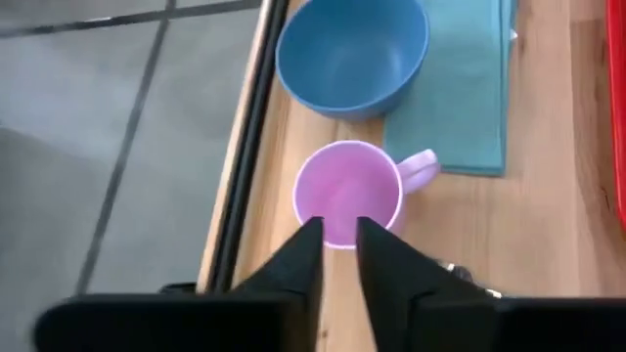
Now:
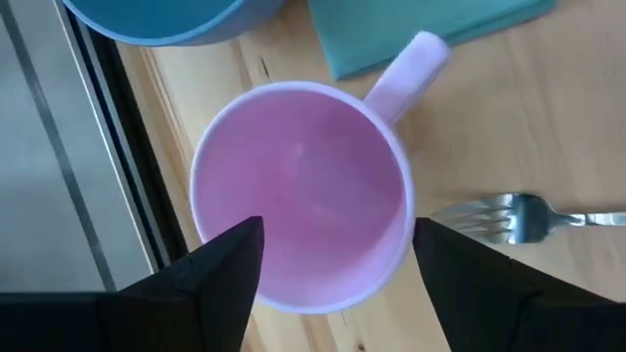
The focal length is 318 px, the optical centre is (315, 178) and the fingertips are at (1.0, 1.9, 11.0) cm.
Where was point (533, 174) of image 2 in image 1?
[469, 258]
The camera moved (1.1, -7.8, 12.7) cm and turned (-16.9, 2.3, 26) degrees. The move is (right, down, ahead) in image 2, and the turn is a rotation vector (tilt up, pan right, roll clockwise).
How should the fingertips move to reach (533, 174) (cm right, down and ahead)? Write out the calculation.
Match in image 1: (469, 258)
Lens distortion: small
Without the rotation = (469, 258) rotated by (16.9, -2.3, -26) degrees = (452, 94)
Parallax in x = 452 - 533 = -81 px
Pixels from centre = 452 - 315 = 137 px
Depth = (focal length * move right - pixels from centre * move ahead) / parallax = (318 * 1.1 - 137 * 12.7) / (-81) = (349.8 - 1739.9) / (-81) = -1390.1 / (-81) = 17.2 cm
Right of the camera ~ 12.0 cm
Down from the camera ~ -0.2 cm
Offset = (right, down, depth) - fingertips = (12.0, -0.2, 17.2) - (1.0, 1.9, 11.0) = (11.0, -2.1, 6.2) cm
If I closed now, would that point be between the fingertips? no
